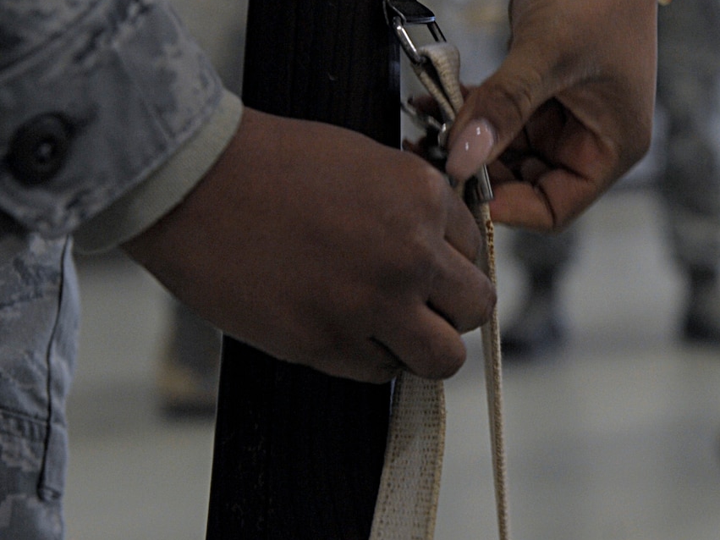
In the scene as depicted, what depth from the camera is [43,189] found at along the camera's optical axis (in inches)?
15.6

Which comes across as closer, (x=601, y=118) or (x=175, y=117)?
(x=175, y=117)

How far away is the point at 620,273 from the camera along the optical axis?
3.41 meters

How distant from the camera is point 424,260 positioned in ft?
1.39

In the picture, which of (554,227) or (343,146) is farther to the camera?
(554,227)

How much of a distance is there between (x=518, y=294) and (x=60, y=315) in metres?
2.45

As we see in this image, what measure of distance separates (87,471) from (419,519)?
1.59 metres

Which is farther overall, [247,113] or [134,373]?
[134,373]

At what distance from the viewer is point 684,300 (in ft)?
8.94

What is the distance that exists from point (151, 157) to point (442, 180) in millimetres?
89

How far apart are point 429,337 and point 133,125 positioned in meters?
0.11

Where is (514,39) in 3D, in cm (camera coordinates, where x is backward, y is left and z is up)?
(-53, -6, 9)

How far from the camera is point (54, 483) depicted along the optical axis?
2.27ft

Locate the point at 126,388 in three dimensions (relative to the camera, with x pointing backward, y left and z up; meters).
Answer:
(-2.45, 0.38, -0.19)

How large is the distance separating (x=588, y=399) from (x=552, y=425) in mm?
161

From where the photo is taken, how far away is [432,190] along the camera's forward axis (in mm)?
429

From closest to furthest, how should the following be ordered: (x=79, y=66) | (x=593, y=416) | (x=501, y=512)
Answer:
(x=79, y=66) → (x=501, y=512) → (x=593, y=416)

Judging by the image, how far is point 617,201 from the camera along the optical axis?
15.2ft

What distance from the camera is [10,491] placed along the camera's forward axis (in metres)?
0.66

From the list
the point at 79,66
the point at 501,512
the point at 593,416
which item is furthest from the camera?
the point at 593,416

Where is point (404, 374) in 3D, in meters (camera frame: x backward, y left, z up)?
(-0.48, -0.02, -0.03)

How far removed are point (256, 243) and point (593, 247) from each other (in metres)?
3.44

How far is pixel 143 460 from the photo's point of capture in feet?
6.72
